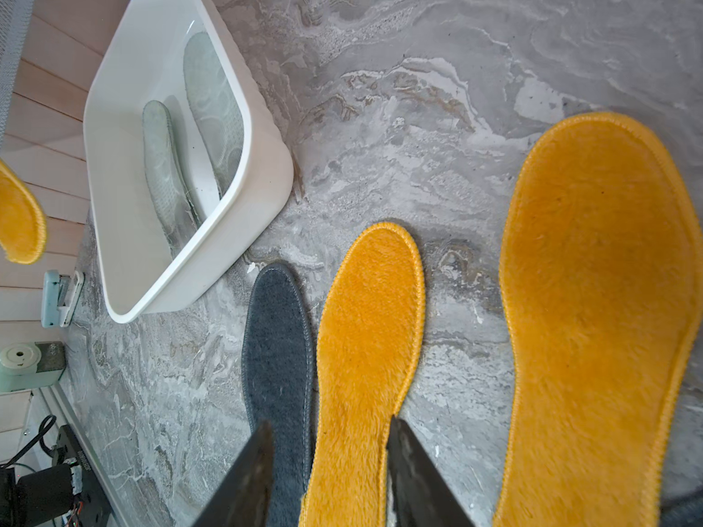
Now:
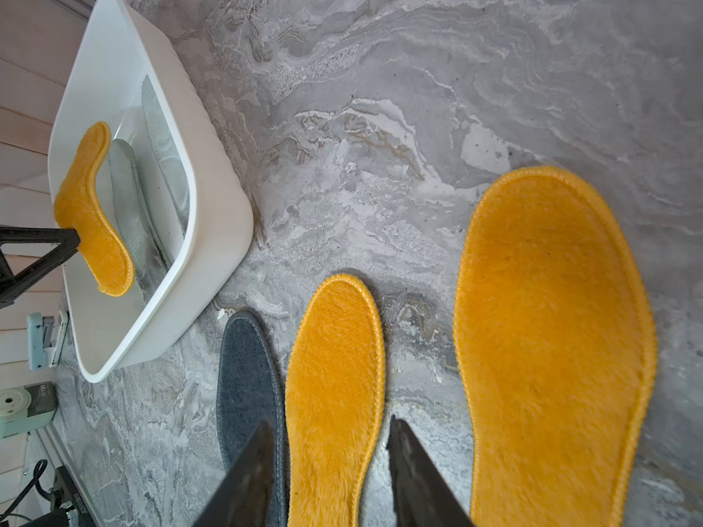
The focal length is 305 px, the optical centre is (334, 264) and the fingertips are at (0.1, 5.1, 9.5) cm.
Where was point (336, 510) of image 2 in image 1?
[366, 448]
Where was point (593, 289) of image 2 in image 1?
[647, 222]
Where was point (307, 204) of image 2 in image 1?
[350, 159]
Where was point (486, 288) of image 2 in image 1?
[536, 227]
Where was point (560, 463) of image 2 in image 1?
[606, 387]
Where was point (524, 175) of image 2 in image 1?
[580, 121]
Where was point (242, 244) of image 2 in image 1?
[281, 197]
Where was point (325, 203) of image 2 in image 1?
[369, 157]
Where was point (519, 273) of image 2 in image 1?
[571, 212]
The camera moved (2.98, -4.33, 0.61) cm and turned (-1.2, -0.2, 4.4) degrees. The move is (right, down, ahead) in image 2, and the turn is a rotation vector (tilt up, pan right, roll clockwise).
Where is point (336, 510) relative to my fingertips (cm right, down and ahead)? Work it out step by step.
In image 1: (366, 448)
Lens distortion: small
Corrected for the turn = (366, 448) rotated by (1.2, 0.2, -4.4) degrees = (380, 436)
Parallax in y = 436 - 510 = -74 px
Pixels from centre = 436 - 264 = 172 px
Depth = (focal length × move down - pixels from centre × move ahead) / parallax = (305 × (-4.33) - 172 × 0.61) / (-74) = (-1320.65 - 104.92) / (-74) = -1425.57 / (-74) = 19.3 cm
Right of the camera ≈ 0.2 cm
Down from the camera ≈ 14.6 cm
From the fingertips = (right, down, depth) - fingertips = (0.2, 14.6, 19.3) - (0.1, 5.1, 9.5) = (0.1, 9.5, 9.8) cm
Between the fingers? no
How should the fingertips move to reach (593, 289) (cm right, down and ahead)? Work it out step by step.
In image 1: (647, 222)
Lens distortion: small
Corrected for the turn = (647, 222) rotated by (1.2, 0.2, -4.4) degrees = (646, 191)
Parallax in y = 191 - 289 = -98 px
Pixels from centre = 191 - 264 = -73 px
Depth = (focal length × move down - pixels from centre × move ahead) / parallax = (305 × (-4.33) - (-73) × 0.61) / (-98) = (-1320.65 - (-44.53)) / (-98) = -1276.12 / (-98) = 13.0 cm
Right of the camera = (x - centre x) × depth / focal length = (593 - 334) × 13.0 / 305 = 11.0 cm
Down from the camera = (y - centre y) × depth / focal length = (289 - 264) × 13.0 / 305 = 1.1 cm
From the fingertips = (right, down, depth) - fingertips = (11.0, 1.1, 13.0) - (0.1, 5.1, 9.5) = (10.9, -4.0, 3.5) cm
Between the fingers? no
